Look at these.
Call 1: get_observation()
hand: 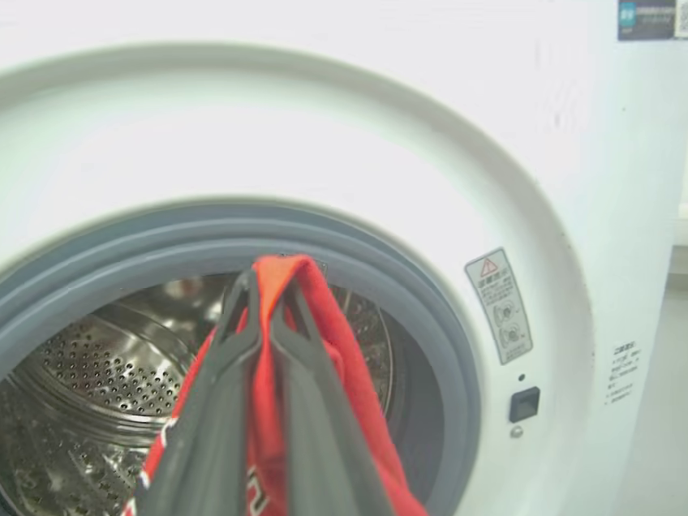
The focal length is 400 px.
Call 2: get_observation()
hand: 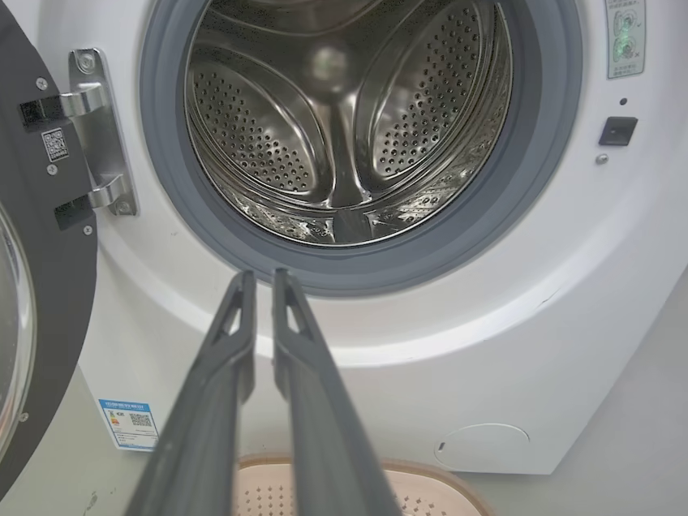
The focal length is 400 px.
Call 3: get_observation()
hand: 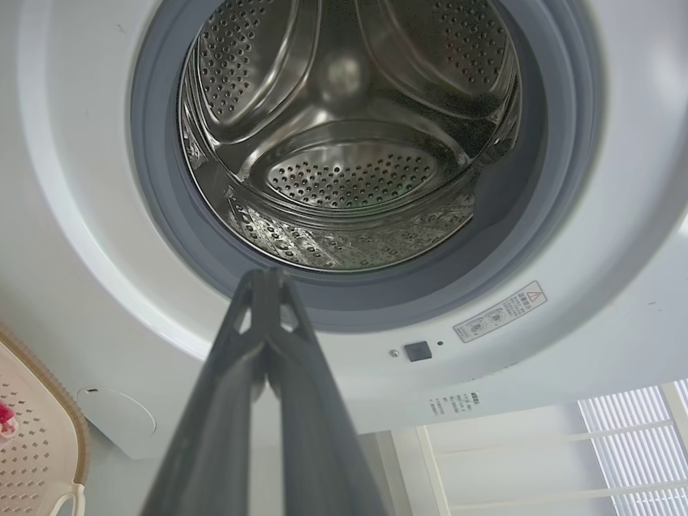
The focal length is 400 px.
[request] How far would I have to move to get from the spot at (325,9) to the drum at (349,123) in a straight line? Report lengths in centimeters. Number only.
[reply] 17.6
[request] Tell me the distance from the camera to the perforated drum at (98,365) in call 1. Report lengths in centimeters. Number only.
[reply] 54.3
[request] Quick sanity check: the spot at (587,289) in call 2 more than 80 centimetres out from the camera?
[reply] no
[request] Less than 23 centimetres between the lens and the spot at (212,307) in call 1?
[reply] no
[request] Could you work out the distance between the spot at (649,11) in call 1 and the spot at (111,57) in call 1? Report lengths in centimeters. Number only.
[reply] 26.3
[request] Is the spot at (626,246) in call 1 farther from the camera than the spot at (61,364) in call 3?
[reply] no
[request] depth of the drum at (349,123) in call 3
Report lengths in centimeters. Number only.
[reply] 68.9
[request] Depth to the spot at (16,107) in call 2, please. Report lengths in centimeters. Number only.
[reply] 22.3
